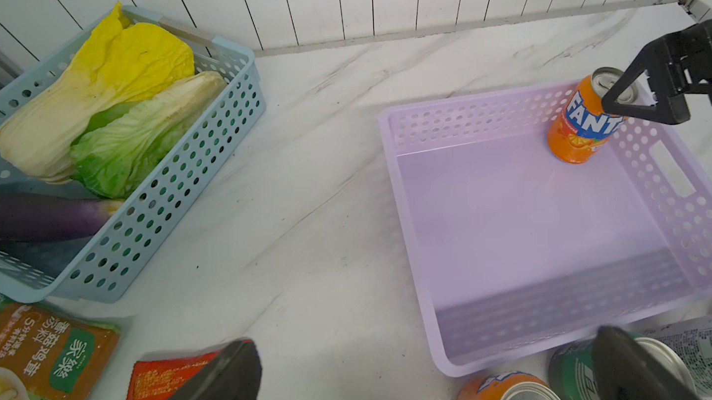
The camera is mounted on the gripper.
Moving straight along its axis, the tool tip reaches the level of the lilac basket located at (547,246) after 24.4 cm.
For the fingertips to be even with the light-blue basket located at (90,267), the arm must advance 15.8 cm.
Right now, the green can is 26.2 cm from the gripper tips.
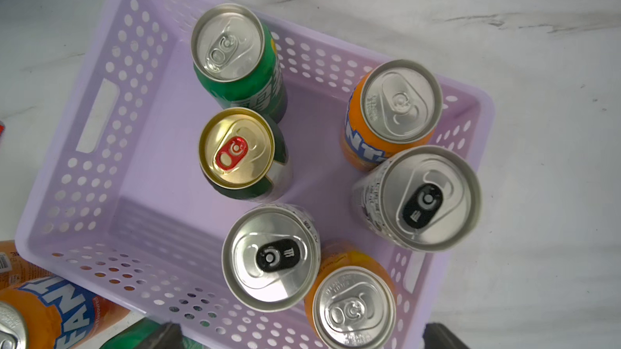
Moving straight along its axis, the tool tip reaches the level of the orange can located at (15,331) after 6.2 cm.
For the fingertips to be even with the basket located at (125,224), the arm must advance 19.0 cm.
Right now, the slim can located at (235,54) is 17.8 cm from the gripper tips.
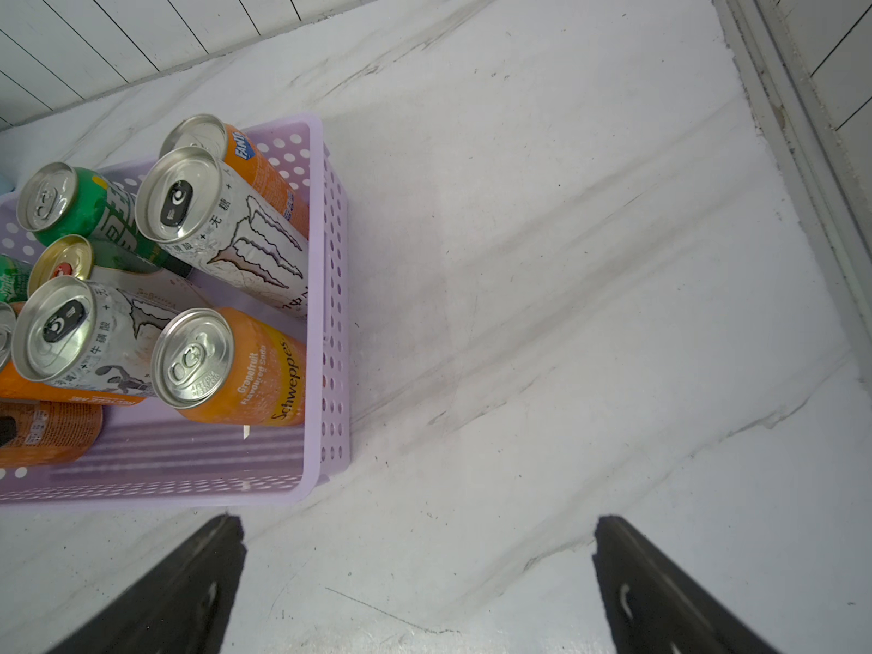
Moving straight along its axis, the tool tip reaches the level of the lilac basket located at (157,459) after 17.7 cm.
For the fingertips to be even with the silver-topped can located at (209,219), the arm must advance 13.1 cm.
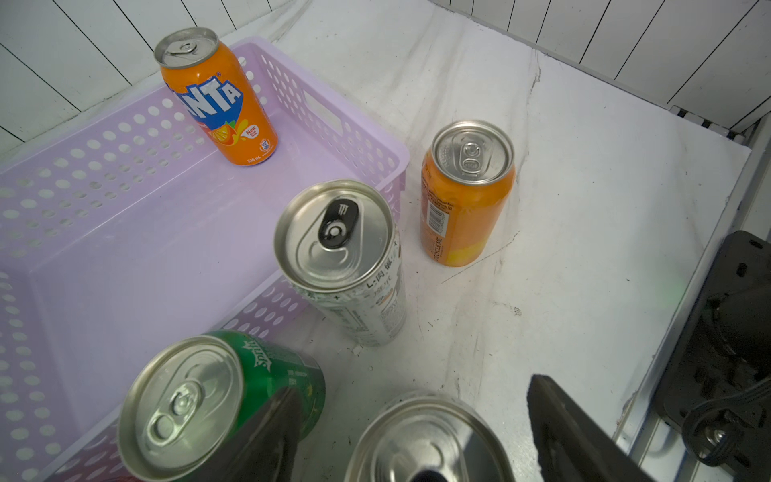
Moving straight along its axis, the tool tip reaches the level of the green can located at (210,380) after 1.9 cm.
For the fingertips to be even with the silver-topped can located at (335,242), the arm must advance 3.7 cm.
